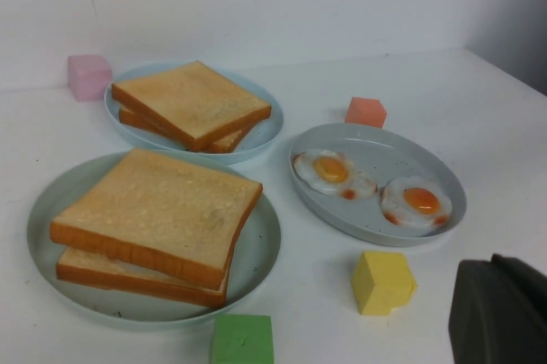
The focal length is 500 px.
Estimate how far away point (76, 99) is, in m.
0.546
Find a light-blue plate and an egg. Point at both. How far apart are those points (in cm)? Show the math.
Light-blue plate: pixel (264, 131), depth ~ 57.2 cm
Egg: pixel (326, 169), depth ~ 51.8 cm
Offset in the image plane ~ 8.1 cm
Depth offset = 57.2 - 51.8 = 5.4 cm
Total distance = sqrt(offset in the image plane**2 + depth offset**2) = sqrt(8.1**2 + 5.4**2) = 9.7 cm
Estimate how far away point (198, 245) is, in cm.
34.7
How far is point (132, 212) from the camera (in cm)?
35.5
